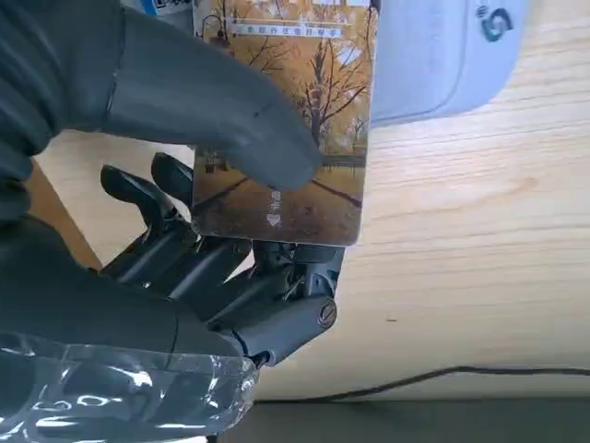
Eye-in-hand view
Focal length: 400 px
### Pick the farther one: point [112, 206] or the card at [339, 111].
Point [112, 206].

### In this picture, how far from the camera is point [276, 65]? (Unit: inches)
4.4 inches.

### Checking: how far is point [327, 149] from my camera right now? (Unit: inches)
4.6 inches.

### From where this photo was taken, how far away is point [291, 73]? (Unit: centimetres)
11.3 centimetres.

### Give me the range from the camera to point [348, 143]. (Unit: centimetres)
11.5 centimetres.

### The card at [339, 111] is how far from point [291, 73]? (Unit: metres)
0.017 metres.

